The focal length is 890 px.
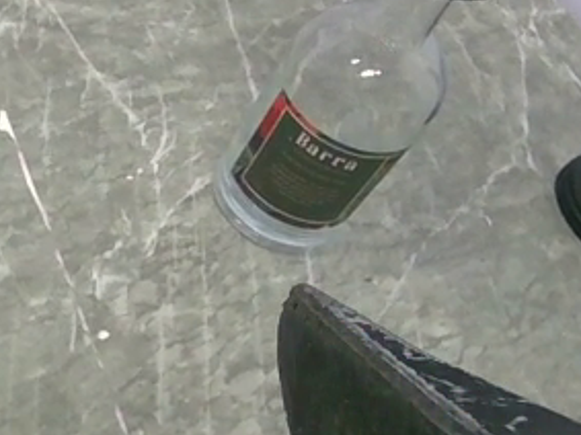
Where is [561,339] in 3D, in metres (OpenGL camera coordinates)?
(0.179, -0.084, -0.679)

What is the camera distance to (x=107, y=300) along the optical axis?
528 millimetres

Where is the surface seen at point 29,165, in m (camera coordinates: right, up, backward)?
(-0.168, 0.034, -0.556)

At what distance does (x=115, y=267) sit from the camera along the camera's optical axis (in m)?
0.54

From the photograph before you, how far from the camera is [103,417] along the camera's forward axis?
0.48m

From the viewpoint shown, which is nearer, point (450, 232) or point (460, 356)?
point (460, 356)

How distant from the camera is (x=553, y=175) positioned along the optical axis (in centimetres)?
78.4

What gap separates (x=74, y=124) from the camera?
593 millimetres

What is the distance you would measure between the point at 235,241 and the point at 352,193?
0.278 feet

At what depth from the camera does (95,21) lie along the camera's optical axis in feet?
2.17

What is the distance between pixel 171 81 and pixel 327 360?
0.55 meters

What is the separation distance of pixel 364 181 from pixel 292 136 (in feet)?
0.18

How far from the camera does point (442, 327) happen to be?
63.7 cm

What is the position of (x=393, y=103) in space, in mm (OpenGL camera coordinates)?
(53, 63, -520)

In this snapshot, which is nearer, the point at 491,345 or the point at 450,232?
the point at 491,345

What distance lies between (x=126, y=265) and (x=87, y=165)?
78 millimetres

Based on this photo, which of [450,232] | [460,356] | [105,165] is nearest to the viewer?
[105,165]

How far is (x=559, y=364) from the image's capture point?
2.181 ft

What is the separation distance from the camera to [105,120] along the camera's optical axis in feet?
2.00

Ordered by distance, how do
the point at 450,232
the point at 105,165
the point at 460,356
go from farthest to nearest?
1. the point at 450,232
2. the point at 460,356
3. the point at 105,165

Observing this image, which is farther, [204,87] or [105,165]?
[204,87]

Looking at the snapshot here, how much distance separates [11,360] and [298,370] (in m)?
0.37

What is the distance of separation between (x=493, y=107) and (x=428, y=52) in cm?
30.1
